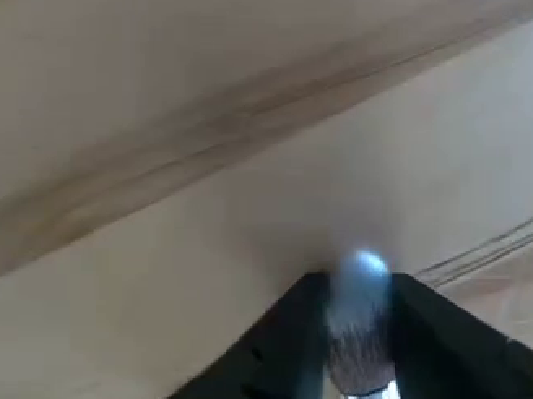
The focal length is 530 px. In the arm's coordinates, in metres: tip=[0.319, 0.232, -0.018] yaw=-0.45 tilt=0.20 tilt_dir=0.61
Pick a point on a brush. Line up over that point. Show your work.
Brush: pixel (359, 364)
Going straight down, the gripper lands at: (365, 294)
Offset right in the picture ≈ -0.003 m
Offset up in the picture ≈ -0.008 m
Picture right, in the arm's axes = (cos(yaw), sin(yaw)) = (cos(-0.45), sin(-0.45)) = (0.900, -0.435)
Picture up, in the arm's axes = (-sin(yaw), cos(yaw)) = (0.435, 0.900)
Move = offset right * picture right + offset up * picture up = -0.003 * (0.900, -0.435) + (-0.008) * (0.435, 0.900) = (-0.006, -0.006) m
Target = tip + move = (0.319, 0.232) + (-0.006, -0.006) = (0.313, 0.226) m
Length of the move = sqrt((-0.006)^2 + (-0.006)^2) = 0.008 m
Already lined up (within 0.02 m)? 0.008 < 0.02, so yes
